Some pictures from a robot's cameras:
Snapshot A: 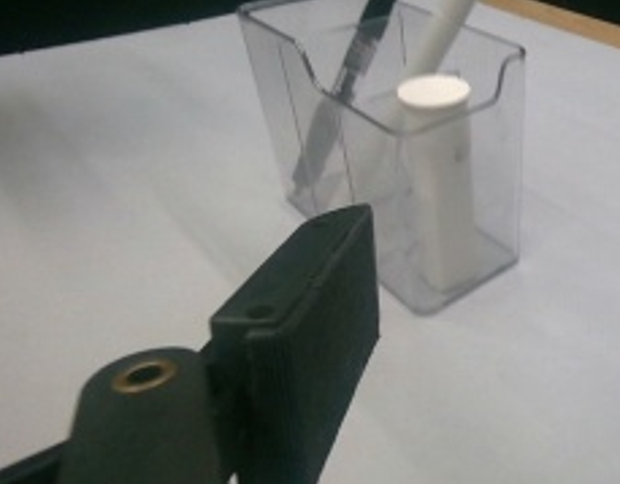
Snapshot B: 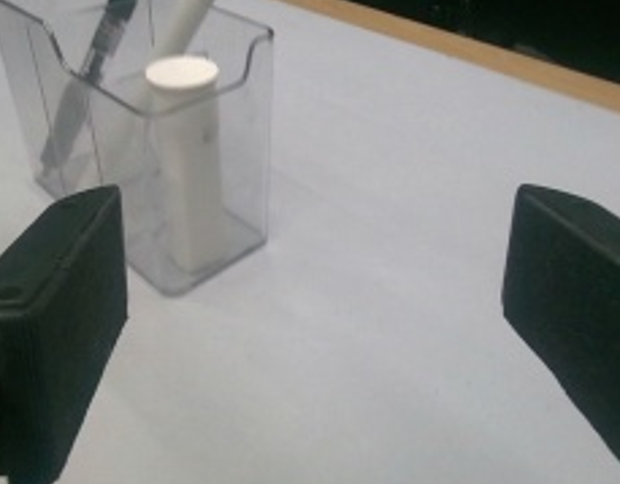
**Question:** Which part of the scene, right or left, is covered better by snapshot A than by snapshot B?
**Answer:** left

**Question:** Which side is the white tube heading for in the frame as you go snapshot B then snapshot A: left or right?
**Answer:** right

